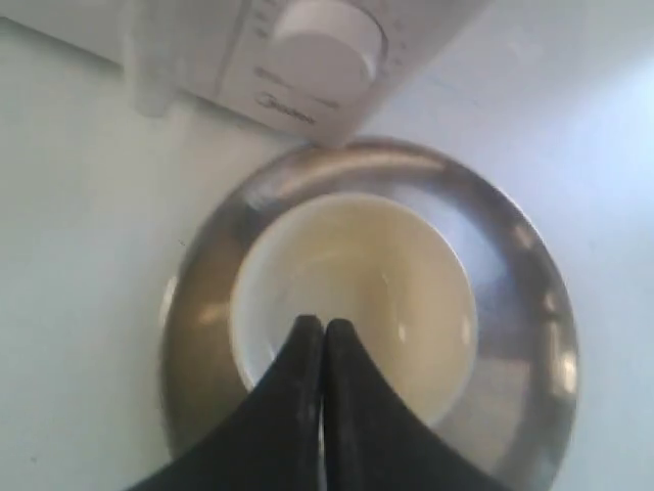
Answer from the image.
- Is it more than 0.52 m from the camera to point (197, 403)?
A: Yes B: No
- B: No
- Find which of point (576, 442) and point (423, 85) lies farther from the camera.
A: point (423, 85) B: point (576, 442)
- A: point (423, 85)
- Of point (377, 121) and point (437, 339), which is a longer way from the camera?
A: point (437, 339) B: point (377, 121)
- B: point (377, 121)
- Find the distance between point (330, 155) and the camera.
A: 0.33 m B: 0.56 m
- A: 0.33 m
